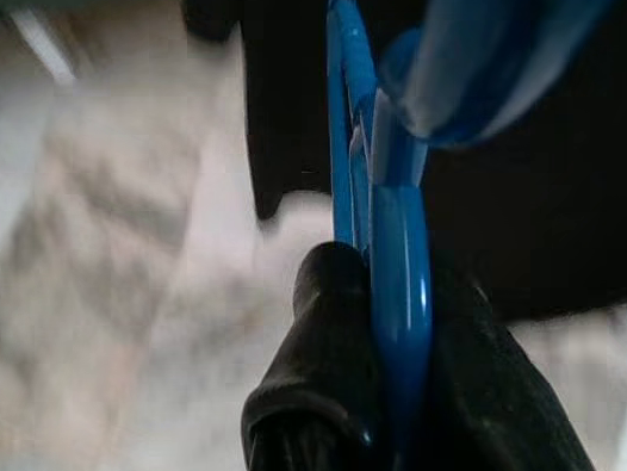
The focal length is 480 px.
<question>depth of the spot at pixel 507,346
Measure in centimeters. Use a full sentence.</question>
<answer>In camera coordinates, the spot at pixel 507,346 has a depth of 6.2 centimeters.</answer>
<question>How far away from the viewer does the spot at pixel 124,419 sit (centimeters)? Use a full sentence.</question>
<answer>In this image, the depth of the spot at pixel 124,419 is roughly 69.5 centimeters.</answer>
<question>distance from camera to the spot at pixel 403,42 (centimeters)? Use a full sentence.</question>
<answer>From the lens, the spot at pixel 403,42 is about 6.7 centimeters away.</answer>
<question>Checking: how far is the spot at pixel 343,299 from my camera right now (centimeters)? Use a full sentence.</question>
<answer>The camera sees the spot at pixel 343,299 at a depth of 7.0 centimeters.</answer>
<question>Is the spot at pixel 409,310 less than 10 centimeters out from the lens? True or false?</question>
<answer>true</answer>
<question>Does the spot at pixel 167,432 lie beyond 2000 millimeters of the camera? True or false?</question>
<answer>false</answer>
